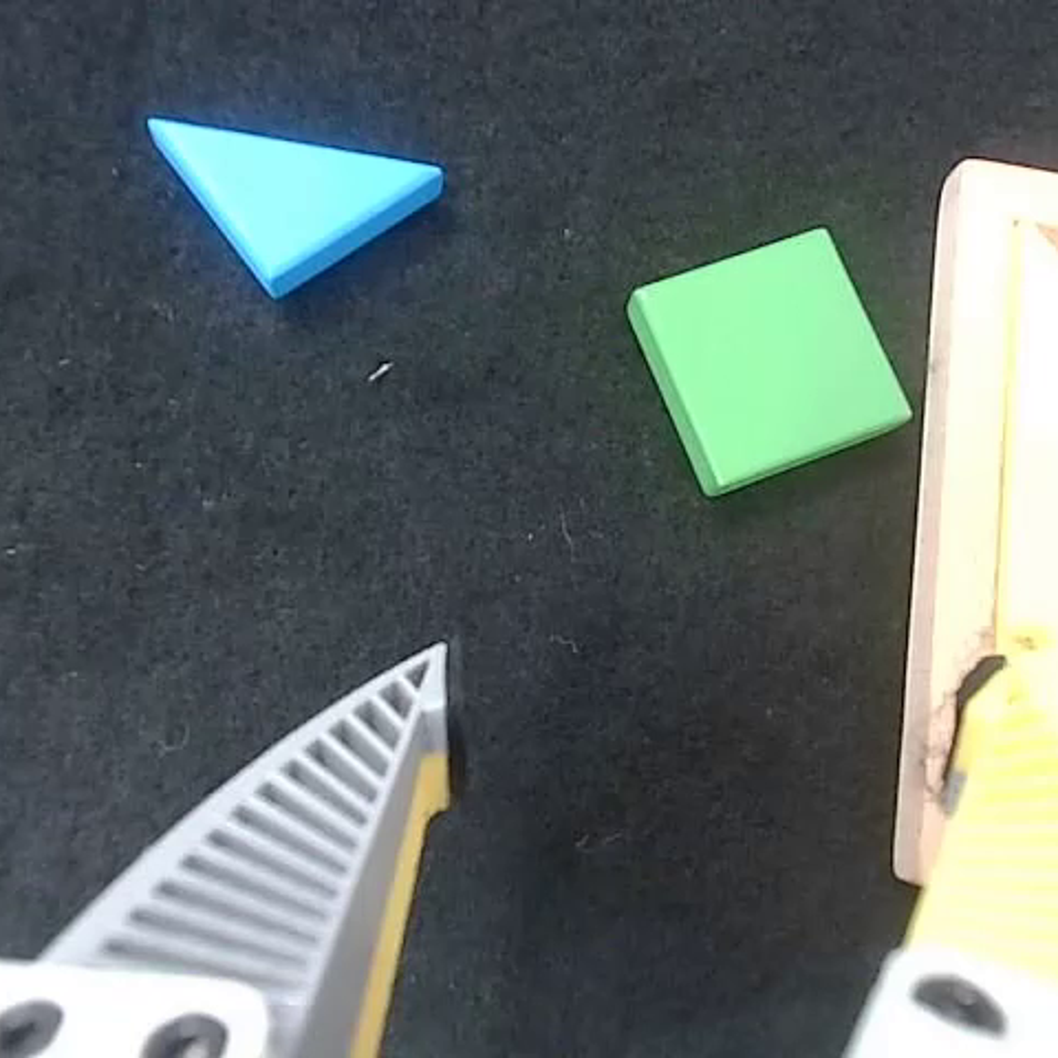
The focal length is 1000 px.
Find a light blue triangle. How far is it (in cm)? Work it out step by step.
Pixel: (296, 195)
Opposite edges: (271, 295), (298, 141)
Size in pixels = sqrt((298 - 271)^2 + (295 - 141)^2) = 156 px
True size ≈ 2.7 cm
Distance from the camera = focal length * true size / size in pixels = 1000 * 2.7 / 156 = 17.3 cm
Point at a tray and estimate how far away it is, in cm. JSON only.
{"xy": [957, 508], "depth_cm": 16.1}
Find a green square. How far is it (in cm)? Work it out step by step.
Pixel: (774, 358)
Opposite edges: (661, 402), (867, 316)
Size in pixels = sqrt((867 - 661)^2 + (402 - 316)^2) = 223 px
True size ≈ 3.6 cm
Distance from the camera = focal length * true size / size in pixels = 1000 * 3.6 / 223 = 16.1 cm
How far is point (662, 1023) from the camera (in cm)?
14.5
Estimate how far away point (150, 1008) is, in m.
0.07
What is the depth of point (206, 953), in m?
0.08
